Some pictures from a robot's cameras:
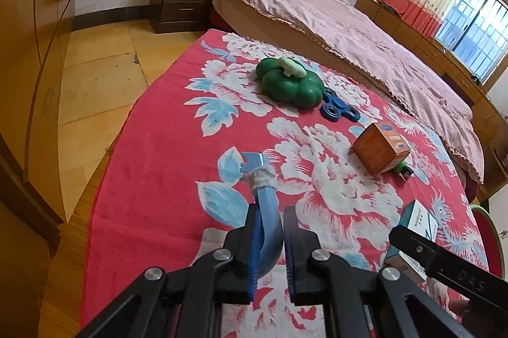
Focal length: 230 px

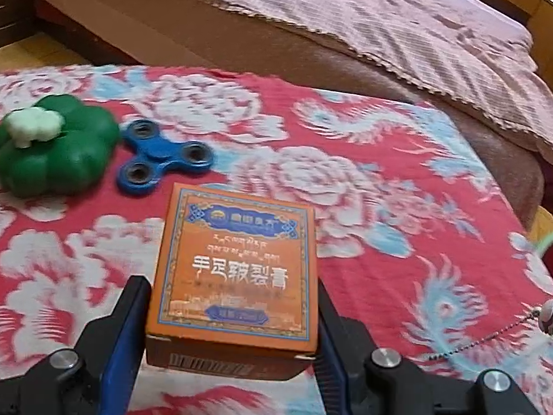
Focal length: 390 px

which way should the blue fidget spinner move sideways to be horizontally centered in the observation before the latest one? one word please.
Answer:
left
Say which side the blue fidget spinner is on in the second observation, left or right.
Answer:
left
